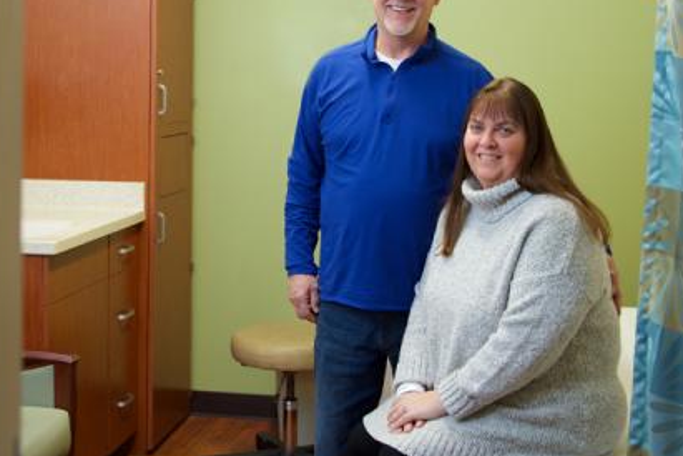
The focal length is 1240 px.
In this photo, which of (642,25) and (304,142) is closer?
(304,142)

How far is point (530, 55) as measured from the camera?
4.51 meters

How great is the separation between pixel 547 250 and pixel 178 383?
244cm

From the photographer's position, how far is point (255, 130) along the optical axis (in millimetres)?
4663

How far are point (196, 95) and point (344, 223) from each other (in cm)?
191

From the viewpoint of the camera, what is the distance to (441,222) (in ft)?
9.07

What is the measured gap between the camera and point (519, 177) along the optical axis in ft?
8.59

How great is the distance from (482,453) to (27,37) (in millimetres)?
2523

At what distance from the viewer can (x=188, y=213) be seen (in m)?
4.67

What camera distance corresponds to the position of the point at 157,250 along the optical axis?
4.30m

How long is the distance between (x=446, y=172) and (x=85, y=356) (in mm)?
1473

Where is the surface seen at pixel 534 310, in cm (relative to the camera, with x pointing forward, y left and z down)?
(245, -38, 16)

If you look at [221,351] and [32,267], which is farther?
[221,351]

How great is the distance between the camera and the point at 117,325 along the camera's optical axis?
4069 mm

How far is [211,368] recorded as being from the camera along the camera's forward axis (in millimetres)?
4780

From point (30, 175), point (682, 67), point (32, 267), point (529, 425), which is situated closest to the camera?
point (682, 67)

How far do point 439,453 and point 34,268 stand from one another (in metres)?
1.49

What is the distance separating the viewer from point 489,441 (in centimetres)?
247

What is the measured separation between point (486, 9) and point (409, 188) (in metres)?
1.83

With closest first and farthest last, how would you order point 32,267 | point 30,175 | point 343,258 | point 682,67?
1. point 682,67
2. point 343,258
3. point 32,267
4. point 30,175

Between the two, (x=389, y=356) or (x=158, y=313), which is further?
(x=158, y=313)

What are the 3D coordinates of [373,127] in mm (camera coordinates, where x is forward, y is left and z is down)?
(2883, -73, -233)

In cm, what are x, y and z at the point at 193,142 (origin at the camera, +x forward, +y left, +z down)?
(469, 56, -32)
